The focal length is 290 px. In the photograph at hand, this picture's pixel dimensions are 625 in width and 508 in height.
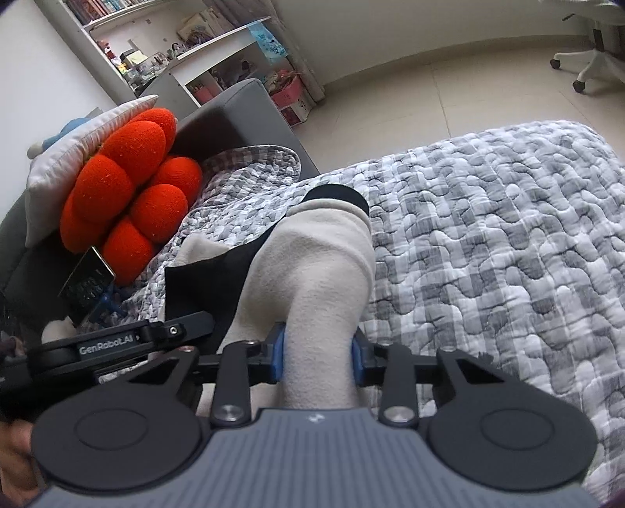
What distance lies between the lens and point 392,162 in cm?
30.9

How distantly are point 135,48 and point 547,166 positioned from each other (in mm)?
1819

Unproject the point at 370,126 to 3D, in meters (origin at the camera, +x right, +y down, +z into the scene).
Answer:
(0.273, -0.636, 1.276)

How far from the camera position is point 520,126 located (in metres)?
0.23

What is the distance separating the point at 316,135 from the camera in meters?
1.50

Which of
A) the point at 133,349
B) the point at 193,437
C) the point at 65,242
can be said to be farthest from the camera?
the point at 65,242

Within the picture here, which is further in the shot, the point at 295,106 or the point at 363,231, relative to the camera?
the point at 295,106

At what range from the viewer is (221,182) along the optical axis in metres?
0.54

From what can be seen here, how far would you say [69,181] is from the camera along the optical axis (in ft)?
1.35

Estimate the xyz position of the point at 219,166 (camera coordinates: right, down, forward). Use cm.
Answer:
(-21.5, -20.9, 61.3)

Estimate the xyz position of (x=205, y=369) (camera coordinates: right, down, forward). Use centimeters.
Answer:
(-3.5, 3.6, 8.5)

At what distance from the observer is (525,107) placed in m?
0.82

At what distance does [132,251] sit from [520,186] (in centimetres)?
56.5

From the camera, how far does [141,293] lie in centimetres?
41.2

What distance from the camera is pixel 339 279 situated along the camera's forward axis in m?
0.13

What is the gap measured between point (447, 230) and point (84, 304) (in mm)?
581

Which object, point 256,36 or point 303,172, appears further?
point 256,36

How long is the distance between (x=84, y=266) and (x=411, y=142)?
3.698ft

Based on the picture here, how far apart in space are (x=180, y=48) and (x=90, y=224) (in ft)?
4.58

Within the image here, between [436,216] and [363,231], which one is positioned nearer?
[363,231]

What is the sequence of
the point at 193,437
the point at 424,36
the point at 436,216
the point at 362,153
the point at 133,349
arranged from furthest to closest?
the point at 424,36
the point at 362,153
the point at 436,216
the point at 133,349
the point at 193,437

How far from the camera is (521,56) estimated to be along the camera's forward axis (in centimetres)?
104.6

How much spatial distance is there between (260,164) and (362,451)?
0.59 m
